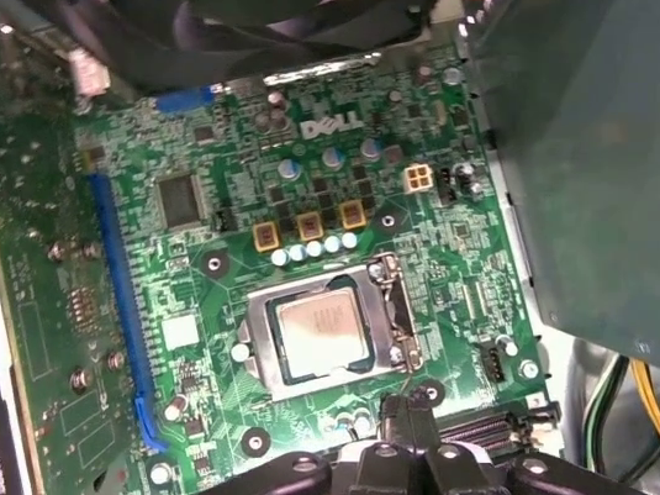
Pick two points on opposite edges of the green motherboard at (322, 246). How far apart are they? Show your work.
Physical span ≈ 17.8 cm
Opposite edges: (6, 303), (501, 215)
Span in the image = √((501 − 6)² + (303 − 215)²) = 503 px
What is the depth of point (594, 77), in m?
0.140
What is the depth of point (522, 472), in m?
0.088
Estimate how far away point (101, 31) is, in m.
0.124
